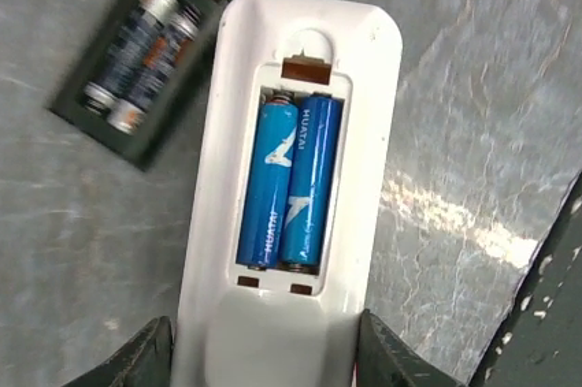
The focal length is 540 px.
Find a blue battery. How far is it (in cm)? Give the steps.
Pixel: (275, 125)
Endpoints: (255, 266), (282, 93)
Size in pixels = sqrt((282 - 255)**2 + (266 - 93)**2) = 175 px
Actual size ~ 4.5 cm
Distance = focal length * actual size / size in pixels = 540 * 4.5 / 175 = 13.9 cm
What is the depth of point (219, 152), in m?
0.138
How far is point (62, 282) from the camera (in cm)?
18.7
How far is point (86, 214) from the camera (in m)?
0.186
